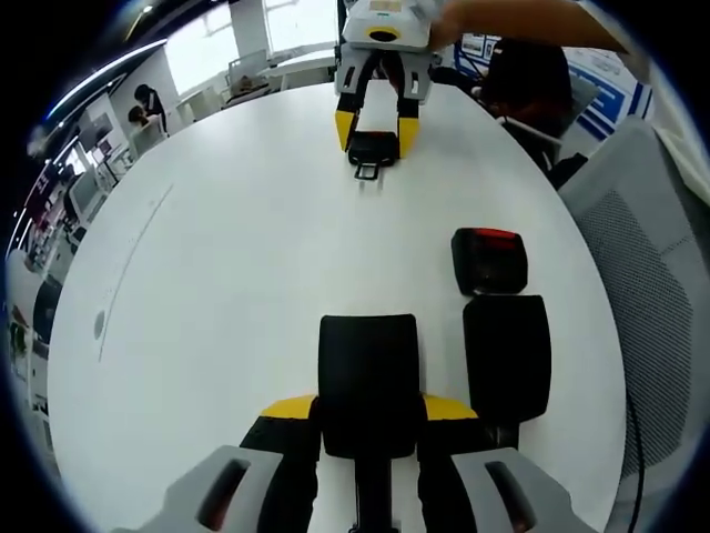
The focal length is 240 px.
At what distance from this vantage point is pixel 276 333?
14.5 cm

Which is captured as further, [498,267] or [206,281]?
[206,281]

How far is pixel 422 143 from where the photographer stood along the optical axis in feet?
0.818

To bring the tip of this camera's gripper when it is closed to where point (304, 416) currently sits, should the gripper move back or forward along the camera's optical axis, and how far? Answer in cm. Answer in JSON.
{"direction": "back", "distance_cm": 3.5}

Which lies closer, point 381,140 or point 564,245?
point 564,245

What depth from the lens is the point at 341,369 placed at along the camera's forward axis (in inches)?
3.89

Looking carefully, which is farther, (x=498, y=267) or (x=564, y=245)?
(x=564, y=245)

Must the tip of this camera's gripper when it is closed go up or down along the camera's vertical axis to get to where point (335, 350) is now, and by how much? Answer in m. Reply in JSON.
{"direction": "up", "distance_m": 0.028}

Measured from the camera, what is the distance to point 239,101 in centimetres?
150.6

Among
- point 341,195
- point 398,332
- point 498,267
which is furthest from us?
point 341,195

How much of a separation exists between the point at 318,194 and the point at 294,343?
0.138 m

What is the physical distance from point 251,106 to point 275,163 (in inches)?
15.55

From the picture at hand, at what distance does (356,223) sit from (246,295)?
0.103 meters

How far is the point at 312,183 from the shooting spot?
0.709 ft

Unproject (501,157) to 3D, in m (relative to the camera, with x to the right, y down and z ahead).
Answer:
(0.180, -0.167, 0.240)

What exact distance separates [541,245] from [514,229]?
3.2 cm

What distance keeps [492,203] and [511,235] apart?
0.078 metres

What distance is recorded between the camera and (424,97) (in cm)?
18.1

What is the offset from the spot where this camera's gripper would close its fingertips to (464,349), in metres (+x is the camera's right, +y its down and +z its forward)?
(0.058, -0.018, 0.018)

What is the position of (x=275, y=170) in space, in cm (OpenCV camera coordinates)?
(-10.4, -13.1, 23.5)

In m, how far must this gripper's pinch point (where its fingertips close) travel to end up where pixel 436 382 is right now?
0.039

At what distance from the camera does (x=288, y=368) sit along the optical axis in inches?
5.29

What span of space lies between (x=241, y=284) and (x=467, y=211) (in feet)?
0.656

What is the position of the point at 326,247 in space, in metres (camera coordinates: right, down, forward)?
(-0.030, -0.028, 0.176)

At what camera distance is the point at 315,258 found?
0.563ft

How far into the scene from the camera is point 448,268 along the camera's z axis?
16.3cm

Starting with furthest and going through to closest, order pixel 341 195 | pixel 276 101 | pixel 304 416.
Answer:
pixel 276 101, pixel 341 195, pixel 304 416
